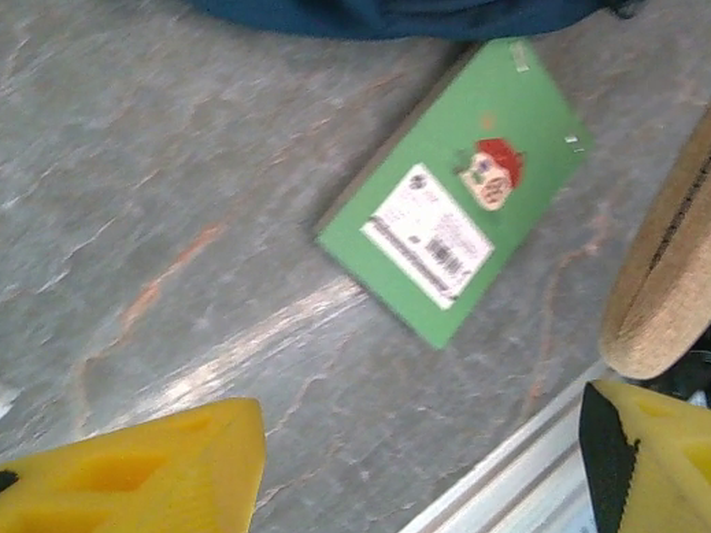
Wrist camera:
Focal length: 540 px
If a tool sweeps the green book seen at x=454, y=229 leftward in the camera image, does the green book seen at x=454, y=229 get closer to the tan woven pouch seen at x=703, y=237? -> No
If the gripper moved sideways into the tan woven pouch seen at x=703, y=237, which side of the gripper, left or right, would lead into the contact, as the camera sees it? -> Right
